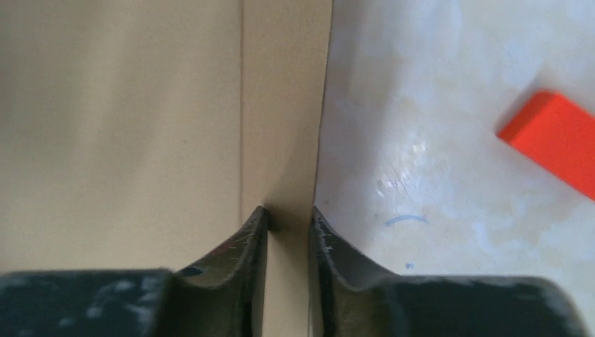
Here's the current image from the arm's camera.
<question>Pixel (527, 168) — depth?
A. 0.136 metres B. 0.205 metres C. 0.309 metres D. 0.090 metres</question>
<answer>A</answer>
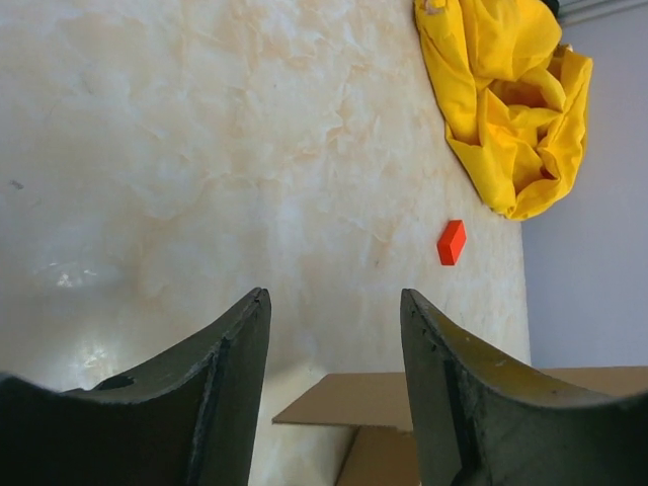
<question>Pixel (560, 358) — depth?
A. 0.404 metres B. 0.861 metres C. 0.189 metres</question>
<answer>B</answer>
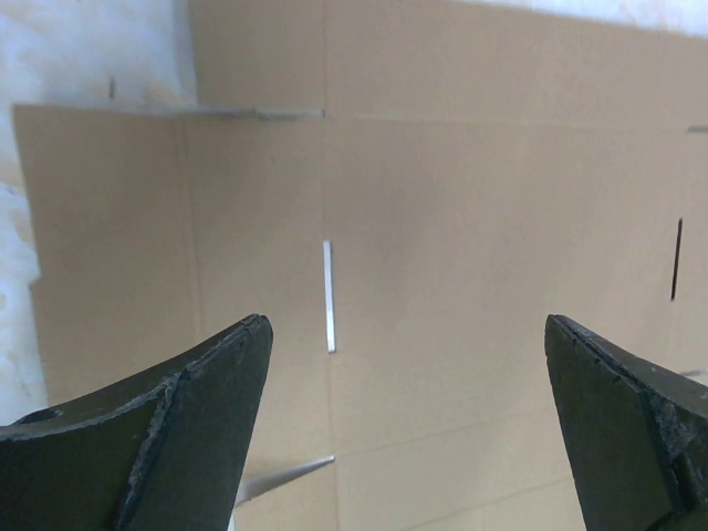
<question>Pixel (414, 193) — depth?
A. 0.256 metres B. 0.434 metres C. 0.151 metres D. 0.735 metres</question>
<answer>A</answer>
